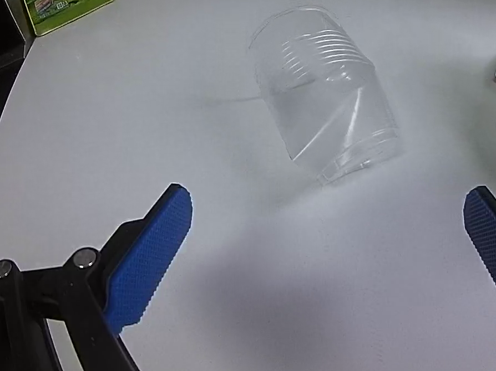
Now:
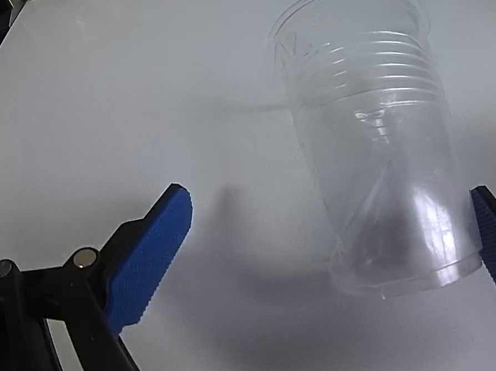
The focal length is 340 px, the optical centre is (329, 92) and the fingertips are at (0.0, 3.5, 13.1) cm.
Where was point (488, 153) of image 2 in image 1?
[406, 96]
